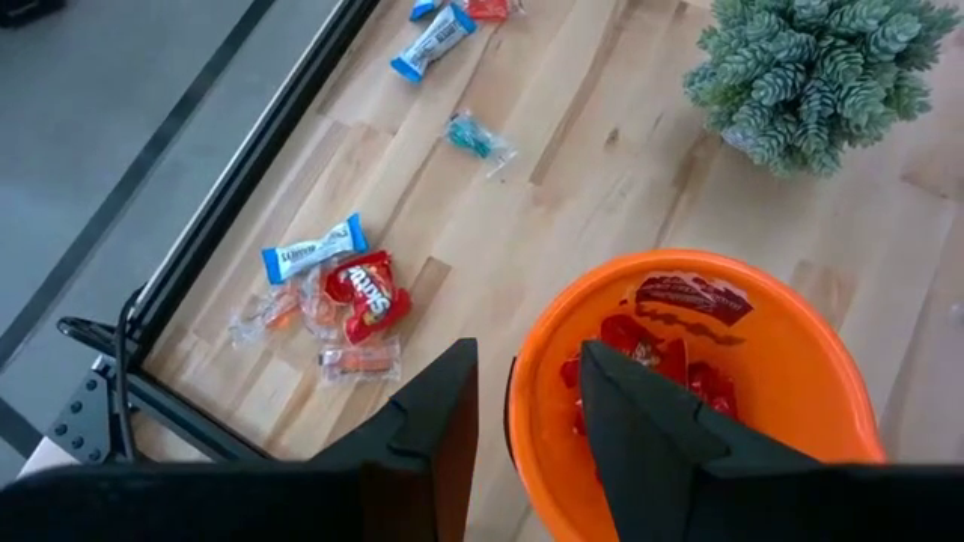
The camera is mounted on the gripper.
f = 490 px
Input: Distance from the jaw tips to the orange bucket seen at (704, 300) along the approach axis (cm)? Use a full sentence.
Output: Counting only the direction the gripper points, the orange bucket is ahead of the jaw tips by 16.1 centimeters.
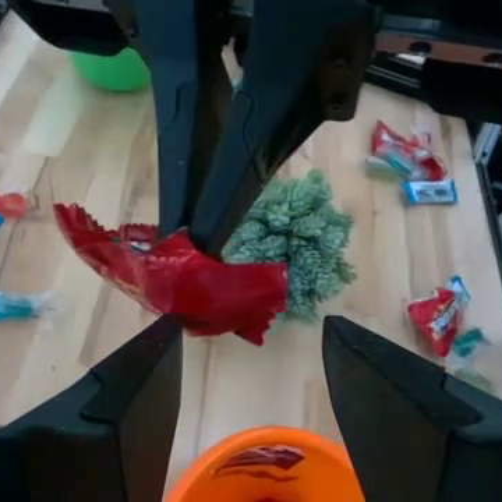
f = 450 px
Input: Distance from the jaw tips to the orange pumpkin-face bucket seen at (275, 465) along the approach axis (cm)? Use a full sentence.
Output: Counting only the direction the gripper points, the orange pumpkin-face bucket is ahead of the jaw tips by 15.7 centimeters.
